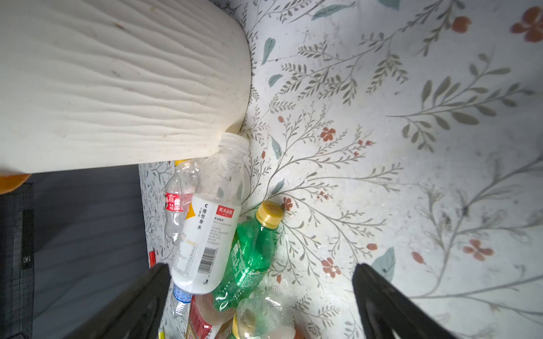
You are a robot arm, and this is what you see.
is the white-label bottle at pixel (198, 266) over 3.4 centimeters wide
yep
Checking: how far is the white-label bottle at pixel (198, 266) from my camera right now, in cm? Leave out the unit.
21.5
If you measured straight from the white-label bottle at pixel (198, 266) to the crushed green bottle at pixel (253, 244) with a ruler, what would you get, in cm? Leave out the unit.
6.5
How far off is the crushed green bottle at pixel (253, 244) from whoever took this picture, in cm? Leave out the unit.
22.8
